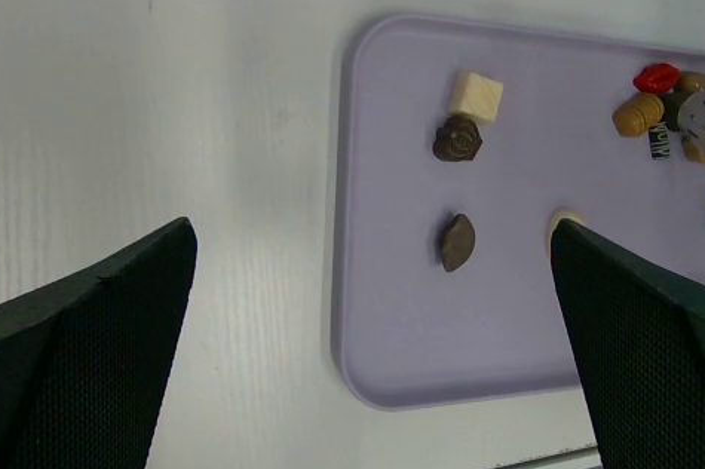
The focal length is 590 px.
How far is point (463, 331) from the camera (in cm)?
34.7
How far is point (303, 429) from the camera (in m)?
0.317
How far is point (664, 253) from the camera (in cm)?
39.6
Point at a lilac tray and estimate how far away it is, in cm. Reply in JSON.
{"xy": [399, 327], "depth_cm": 33.2}
